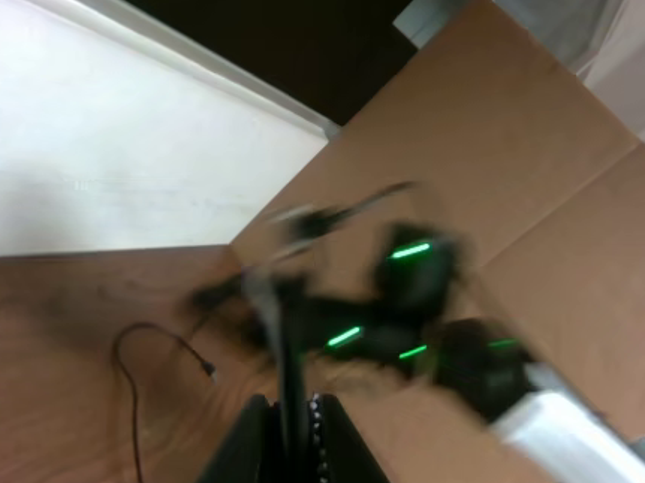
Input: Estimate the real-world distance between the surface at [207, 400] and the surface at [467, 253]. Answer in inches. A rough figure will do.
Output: 22
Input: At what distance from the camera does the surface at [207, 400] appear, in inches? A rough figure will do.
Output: 30
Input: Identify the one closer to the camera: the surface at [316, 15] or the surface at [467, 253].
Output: surface at [316, 15]
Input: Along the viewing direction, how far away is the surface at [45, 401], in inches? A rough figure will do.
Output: 22
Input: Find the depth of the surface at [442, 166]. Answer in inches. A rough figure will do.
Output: 39
